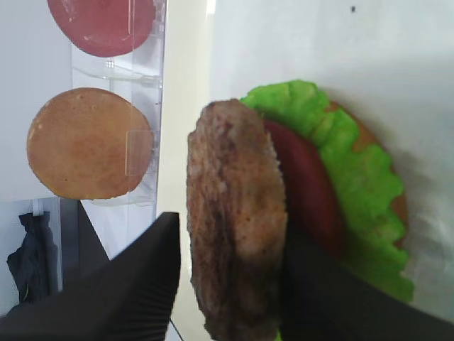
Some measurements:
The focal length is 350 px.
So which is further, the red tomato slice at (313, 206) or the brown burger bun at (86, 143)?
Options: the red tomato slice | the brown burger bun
the brown burger bun
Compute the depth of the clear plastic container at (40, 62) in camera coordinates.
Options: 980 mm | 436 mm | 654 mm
654 mm
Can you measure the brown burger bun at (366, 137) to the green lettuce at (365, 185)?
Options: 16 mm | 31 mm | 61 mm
16 mm
